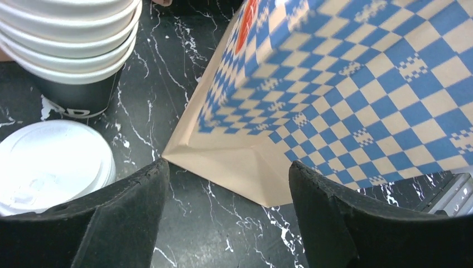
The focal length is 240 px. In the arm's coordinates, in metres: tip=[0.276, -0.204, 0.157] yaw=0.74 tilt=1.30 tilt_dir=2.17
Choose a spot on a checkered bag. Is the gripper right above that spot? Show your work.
Checkered bag: pixel (346, 84)
Where the gripper would land: (171, 195)
Error right in the image ≈ 0.064 m
Error up in the image ≈ 0.051 m
Image right, in the arm's axes = (cos(yaw), sin(yaw)) = (cos(0.74), sin(0.74)) = (0.738, 0.674)
Image up, in the arm's axes = (-sin(yaw), cos(yaw)) = (-0.674, 0.738)
Move = error right × image right + error up × image up = 0.064 × (0.738, 0.674) + 0.051 × (-0.674, 0.738) = (0.013, 0.081) m
New position = tip + move = (0.276, -0.204) + (0.013, 0.081) = (0.289, -0.123) m
Distance to move = √(0.013² + 0.081²) = 0.082 m
Lined up (within 0.02 m)? 0.082 ≥ 0.02, so no
